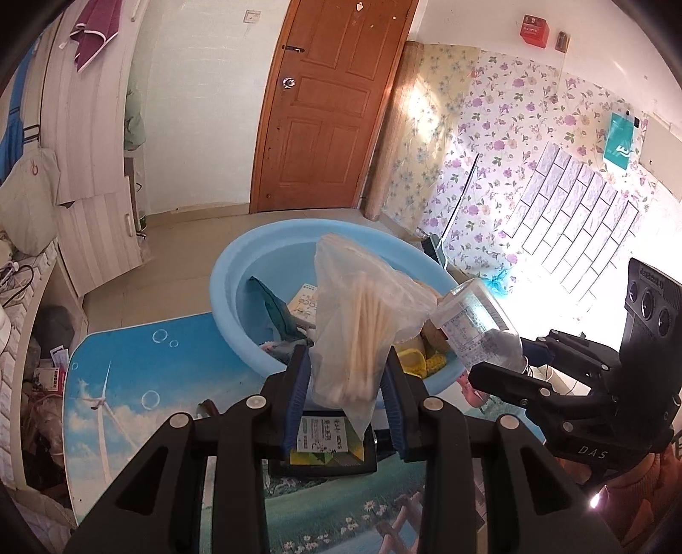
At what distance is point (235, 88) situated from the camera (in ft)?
3.44

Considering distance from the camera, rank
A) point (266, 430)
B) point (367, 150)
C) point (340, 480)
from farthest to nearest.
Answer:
point (367, 150)
point (340, 480)
point (266, 430)

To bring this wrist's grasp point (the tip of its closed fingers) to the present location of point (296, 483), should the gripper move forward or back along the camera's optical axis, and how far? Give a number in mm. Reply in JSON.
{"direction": "forward", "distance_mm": 37}

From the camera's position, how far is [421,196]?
1657 millimetres

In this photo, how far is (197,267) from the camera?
1137 millimetres

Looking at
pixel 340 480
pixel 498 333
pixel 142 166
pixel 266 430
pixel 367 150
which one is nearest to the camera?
pixel 266 430

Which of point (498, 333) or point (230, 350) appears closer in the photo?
point (498, 333)

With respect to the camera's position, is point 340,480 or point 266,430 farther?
point 340,480

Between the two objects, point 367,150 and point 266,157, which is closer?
point 266,157

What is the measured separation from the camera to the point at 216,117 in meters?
1.12

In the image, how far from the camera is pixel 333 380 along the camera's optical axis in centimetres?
10.9

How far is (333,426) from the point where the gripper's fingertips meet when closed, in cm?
10.7

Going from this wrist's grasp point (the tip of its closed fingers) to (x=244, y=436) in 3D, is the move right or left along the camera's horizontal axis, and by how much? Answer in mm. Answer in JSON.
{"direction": "left", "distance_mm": 27}

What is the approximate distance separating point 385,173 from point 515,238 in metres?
1.05

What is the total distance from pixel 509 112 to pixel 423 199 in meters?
0.85

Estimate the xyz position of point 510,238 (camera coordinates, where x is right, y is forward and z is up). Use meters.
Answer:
(0.915, 1.205, 0.254)

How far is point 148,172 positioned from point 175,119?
336mm

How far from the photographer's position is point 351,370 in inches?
4.14

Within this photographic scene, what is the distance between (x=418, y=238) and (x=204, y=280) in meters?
1.38

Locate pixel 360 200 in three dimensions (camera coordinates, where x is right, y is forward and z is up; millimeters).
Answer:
(148, 2081, 703)

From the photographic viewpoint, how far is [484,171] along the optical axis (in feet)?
4.05

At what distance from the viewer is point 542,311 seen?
1106mm

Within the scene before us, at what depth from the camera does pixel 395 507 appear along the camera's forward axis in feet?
0.53

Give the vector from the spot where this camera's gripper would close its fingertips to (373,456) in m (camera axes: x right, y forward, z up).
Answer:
(0.025, 0.050, -0.105)

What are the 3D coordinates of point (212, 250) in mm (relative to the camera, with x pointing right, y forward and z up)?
(-693, 1261, 183)

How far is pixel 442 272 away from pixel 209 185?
1536mm

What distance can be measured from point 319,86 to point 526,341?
5.647 ft
